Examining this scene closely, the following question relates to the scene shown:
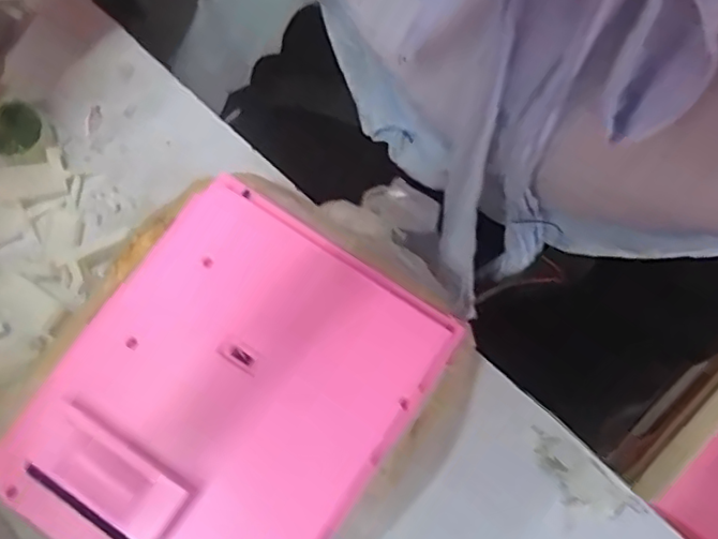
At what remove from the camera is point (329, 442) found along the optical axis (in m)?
0.236

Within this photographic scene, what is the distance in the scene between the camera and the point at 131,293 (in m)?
0.253

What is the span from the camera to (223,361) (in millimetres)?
244

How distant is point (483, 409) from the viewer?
305 millimetres

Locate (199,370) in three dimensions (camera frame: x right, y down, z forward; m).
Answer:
(-0.063, 0.040, 0.242)

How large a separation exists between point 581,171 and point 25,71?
299 mm

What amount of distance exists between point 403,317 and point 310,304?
38 millimetres

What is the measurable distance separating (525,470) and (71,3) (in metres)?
0.357

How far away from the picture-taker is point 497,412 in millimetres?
306

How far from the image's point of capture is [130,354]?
240mm

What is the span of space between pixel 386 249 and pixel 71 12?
23.8 cm

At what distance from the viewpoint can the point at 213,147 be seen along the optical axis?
0.339m

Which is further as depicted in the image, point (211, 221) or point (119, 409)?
point (211, 221)

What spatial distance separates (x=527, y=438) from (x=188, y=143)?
23.3 centimetres

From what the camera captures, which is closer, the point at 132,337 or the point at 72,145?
the point at 132,337

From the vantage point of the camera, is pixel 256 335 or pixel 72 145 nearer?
pixel 256 335

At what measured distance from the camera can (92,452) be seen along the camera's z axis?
21.4 centimetres

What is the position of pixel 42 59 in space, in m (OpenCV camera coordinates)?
(-0.181, -0.119, 0.350)

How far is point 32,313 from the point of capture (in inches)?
11.62

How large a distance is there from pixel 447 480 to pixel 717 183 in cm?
16.6

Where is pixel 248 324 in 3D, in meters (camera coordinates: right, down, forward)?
(-0.045, 0.022, 0.250)

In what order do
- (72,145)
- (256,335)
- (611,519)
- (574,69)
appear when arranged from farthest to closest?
(72,145), (611,519), (256,335), (574,69)

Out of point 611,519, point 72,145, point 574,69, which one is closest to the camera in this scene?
point 574,69
